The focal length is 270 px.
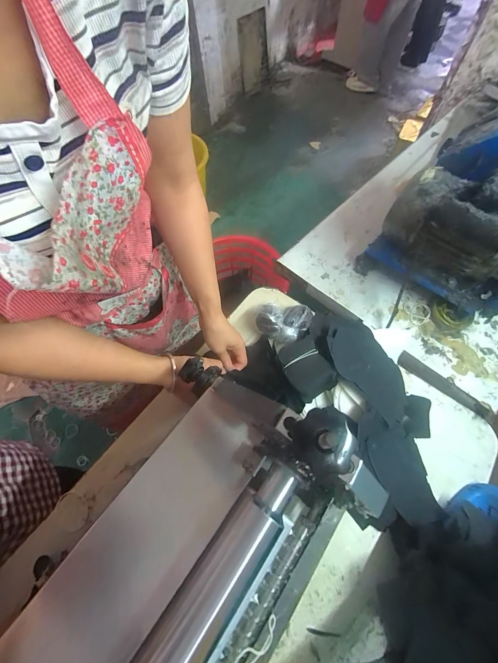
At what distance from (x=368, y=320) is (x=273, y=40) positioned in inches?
101.67

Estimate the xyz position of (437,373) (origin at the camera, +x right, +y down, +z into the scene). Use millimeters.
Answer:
(356, 77, 501)

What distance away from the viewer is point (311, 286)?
0.60m

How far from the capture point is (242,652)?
262mm

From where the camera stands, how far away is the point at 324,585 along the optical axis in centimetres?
39.5

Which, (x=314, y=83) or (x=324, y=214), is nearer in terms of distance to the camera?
(x=324, y=214)

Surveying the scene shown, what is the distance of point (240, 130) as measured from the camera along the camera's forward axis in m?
2.08

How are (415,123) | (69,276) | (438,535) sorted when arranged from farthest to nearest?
(415,123) > (438,535) > (69,276)

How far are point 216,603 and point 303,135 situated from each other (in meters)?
2.39

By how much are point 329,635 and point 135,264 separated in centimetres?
55.1

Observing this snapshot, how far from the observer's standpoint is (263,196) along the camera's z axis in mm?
1788

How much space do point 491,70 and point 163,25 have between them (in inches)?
55.75

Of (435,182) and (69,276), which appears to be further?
(435,182)

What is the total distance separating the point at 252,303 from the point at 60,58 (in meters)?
0.45

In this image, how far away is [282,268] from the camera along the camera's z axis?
654 mm

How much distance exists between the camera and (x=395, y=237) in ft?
1.70

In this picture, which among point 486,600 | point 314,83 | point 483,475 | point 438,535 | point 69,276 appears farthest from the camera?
point 314,83

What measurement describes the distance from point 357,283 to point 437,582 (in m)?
0.50

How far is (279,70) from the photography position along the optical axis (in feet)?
6.82

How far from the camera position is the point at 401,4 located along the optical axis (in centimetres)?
172.3

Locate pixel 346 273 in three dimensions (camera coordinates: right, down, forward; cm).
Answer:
(22.5, -13.4, 61.2)

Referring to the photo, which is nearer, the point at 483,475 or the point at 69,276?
the point at 69,276

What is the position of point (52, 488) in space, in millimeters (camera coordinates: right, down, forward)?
(-408, 323, 593)
